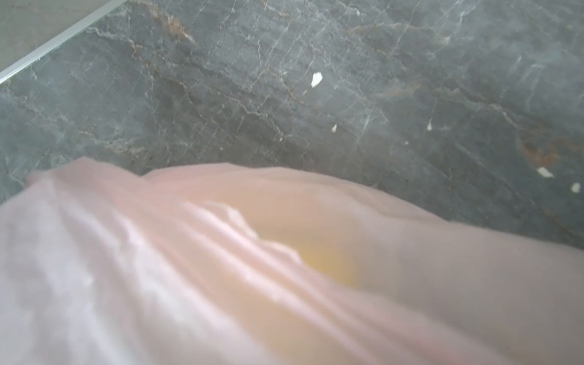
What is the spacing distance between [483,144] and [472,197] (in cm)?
3.0

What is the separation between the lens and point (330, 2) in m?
0.176

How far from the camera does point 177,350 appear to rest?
78 millimetres

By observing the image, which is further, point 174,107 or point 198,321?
point 174,107

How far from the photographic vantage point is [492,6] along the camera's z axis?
0.170 metres

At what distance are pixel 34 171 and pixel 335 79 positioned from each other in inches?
8.00

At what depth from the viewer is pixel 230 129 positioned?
155 millimetres

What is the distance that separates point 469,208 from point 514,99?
0.069 metres

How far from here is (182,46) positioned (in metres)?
0.172

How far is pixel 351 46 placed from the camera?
16.7cm

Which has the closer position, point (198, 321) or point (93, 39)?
point (198, 321)

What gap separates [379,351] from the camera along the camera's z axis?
73 mm

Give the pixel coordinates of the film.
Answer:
(162, 292)

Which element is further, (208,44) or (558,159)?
(208,44)

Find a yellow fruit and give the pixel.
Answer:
(326,265)

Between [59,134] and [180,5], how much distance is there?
12.3 cm

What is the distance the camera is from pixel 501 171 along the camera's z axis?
14.4cm

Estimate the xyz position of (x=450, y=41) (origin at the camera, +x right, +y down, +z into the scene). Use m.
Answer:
(0.100, -0.085, 0.165)

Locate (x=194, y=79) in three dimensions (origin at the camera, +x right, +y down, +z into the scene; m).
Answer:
(-0.068, -0.066, 0.165)
